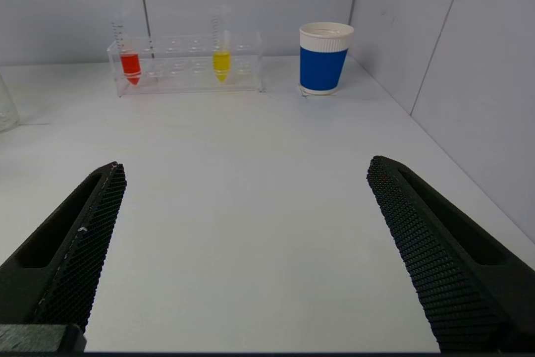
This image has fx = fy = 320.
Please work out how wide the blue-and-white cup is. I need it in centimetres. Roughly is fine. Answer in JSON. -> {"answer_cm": 6}
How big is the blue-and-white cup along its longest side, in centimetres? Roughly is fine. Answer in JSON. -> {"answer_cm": 11}
